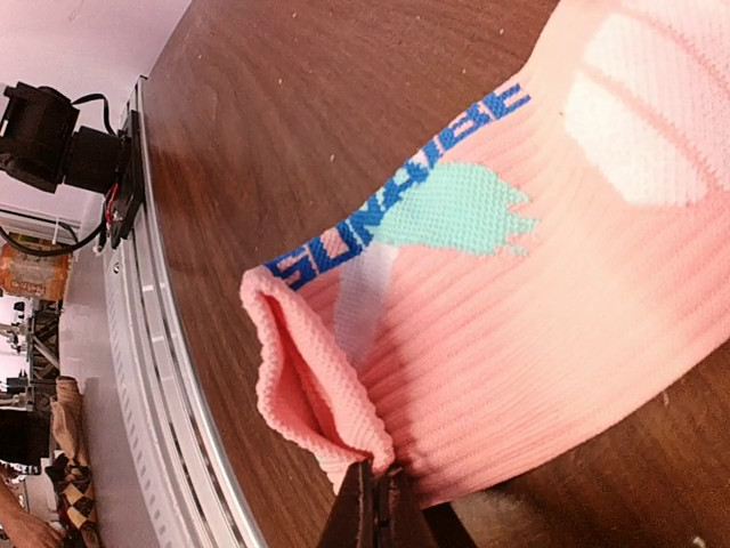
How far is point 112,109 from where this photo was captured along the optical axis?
467mm

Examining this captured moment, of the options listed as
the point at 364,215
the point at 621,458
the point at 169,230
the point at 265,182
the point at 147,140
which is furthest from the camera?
the point at 147,140

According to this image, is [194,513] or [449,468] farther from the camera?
[194,513]

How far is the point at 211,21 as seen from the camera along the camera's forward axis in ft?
0.93

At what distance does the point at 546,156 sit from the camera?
0.250 ft

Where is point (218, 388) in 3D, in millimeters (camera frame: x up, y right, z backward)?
(-53, -70, -162)

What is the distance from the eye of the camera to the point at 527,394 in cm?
7.2

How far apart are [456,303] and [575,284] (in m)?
0.03

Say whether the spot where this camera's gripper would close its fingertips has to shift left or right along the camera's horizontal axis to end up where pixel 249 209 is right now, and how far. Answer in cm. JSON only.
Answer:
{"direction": "left", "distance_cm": 5.6}

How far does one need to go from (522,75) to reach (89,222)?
607 mm

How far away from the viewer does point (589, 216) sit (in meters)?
0.07

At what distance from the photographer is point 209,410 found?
168mm

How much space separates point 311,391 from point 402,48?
0.379ft

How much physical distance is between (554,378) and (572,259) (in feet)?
0.08

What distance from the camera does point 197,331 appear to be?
183mm

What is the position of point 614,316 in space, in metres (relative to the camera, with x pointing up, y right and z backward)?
(-0.009, 0.046, -0.064)

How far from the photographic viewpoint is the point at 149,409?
0.21m

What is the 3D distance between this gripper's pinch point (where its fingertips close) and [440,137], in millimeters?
90

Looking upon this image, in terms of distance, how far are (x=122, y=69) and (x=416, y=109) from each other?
0.55 metres

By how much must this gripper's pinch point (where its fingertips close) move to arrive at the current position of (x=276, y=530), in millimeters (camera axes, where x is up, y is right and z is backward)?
(-47, -39, -34)

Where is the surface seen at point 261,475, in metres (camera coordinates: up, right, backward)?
(-0.081, -0.043, -0.135)

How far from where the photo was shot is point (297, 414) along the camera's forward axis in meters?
0.09

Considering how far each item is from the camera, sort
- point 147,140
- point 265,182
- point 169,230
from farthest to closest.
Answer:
point 147,140 → point 169,230 → point 265,182

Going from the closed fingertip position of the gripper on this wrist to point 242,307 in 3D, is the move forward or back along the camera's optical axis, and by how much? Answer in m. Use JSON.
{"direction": "forward", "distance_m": 0.066}

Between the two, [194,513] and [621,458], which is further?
[194,513]

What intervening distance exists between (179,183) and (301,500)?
20.8 centimetres

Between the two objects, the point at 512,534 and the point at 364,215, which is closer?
the point at 512,534
